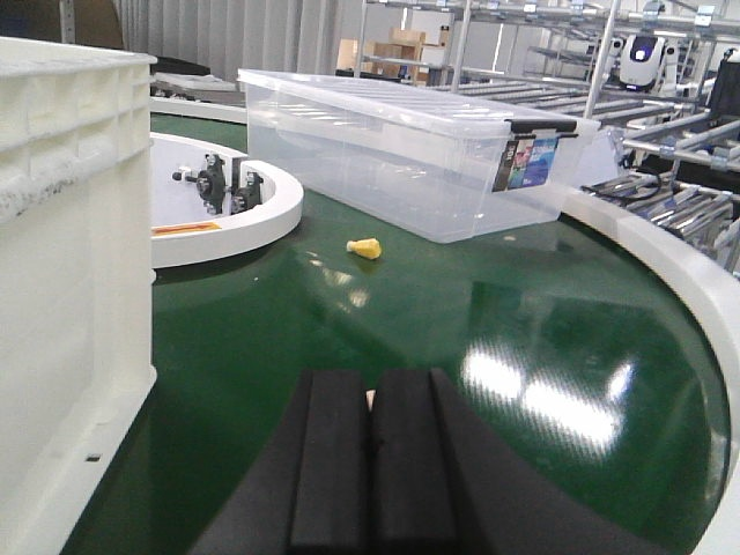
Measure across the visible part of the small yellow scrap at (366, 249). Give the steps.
Actual size: about 4.4 cm
Edges: (347, 249), (380, 249)
Apparent size = 380 - 347 = 33 px
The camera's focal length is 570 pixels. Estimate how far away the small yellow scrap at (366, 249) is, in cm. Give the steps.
Distance from the camera = focal length * actual size / apparent size = 570 * 4.4 / 33 = 76.0 cm
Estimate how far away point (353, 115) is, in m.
0.868
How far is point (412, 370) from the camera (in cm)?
11.6
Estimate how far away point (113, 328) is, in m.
0.359
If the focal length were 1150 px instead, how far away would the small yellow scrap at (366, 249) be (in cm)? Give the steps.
Distance from the camera = focal length * actual size / apparent size = 1150 * 4.4 / 33 = 153.3 cm
